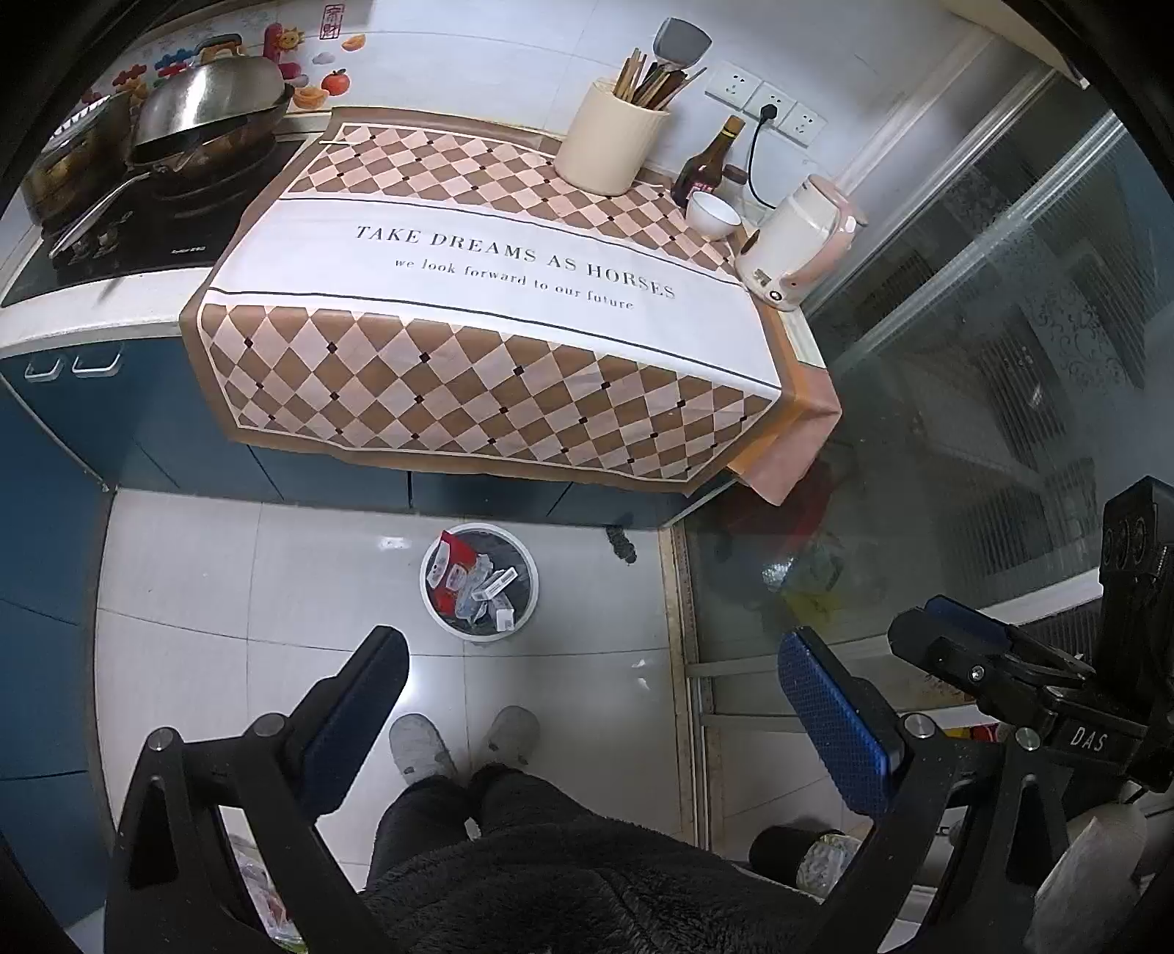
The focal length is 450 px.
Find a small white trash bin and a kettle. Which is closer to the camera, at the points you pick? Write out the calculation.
Small white trash bin: at (530, 587), depth ≈ 89.4 cm
Kettle: at (796, 253), depth ≈ 60.9 cm
Compare the depths: 60.9 < 89.4
Closer: kettle
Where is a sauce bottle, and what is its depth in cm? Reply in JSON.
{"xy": [708, 158], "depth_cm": 68.0}
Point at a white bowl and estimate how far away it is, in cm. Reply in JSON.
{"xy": [712, 214], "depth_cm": 69.5}
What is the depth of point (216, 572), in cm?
81.1
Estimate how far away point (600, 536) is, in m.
1.241
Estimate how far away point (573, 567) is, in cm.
117.7
